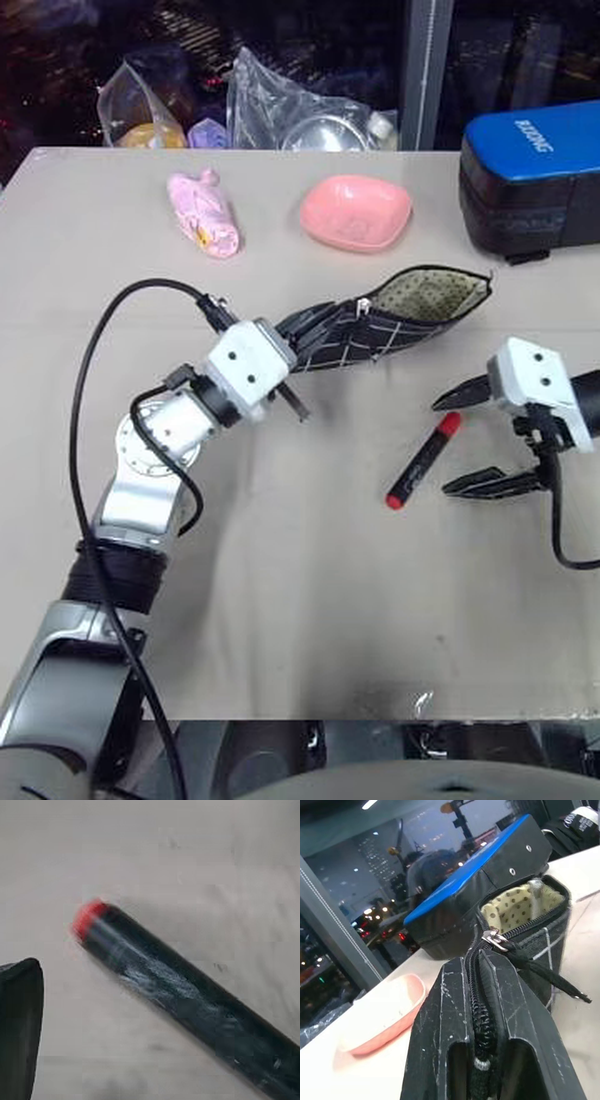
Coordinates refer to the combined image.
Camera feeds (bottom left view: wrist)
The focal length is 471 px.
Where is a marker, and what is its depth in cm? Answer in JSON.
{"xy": [242, 1041], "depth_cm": 13.4}
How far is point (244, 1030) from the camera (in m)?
0.134
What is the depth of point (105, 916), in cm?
14.7
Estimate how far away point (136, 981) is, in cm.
14.5
